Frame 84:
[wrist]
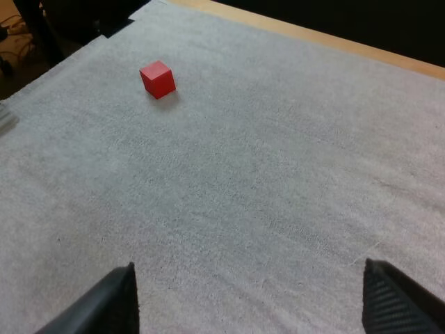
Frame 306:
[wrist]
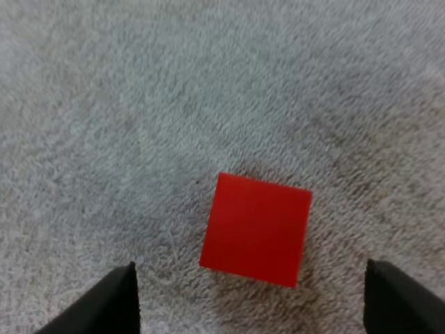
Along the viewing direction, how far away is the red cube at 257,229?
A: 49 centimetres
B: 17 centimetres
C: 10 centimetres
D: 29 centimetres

B

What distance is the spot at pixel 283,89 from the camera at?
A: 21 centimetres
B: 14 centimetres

A

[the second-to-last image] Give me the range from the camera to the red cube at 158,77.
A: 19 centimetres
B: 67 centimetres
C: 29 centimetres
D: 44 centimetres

B

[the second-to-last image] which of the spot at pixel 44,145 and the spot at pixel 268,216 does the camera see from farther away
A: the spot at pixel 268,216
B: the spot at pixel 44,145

B

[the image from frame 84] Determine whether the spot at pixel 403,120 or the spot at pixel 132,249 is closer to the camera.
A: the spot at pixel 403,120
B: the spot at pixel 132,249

B

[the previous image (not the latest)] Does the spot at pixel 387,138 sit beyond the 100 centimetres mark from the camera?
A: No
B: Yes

A

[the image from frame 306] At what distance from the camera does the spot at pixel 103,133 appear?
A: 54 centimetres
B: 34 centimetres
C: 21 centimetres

C

